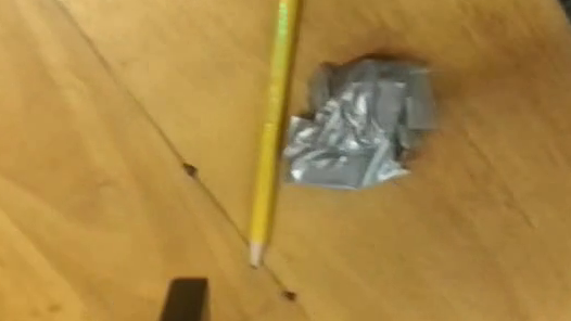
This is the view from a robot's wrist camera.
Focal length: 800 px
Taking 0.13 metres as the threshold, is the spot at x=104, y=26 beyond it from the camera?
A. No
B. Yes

B

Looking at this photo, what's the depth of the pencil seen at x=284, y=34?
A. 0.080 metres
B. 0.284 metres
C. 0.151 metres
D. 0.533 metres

B

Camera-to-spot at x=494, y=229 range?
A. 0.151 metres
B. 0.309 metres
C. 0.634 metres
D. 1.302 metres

B

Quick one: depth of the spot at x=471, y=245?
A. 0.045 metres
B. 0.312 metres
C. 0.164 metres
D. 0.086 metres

B

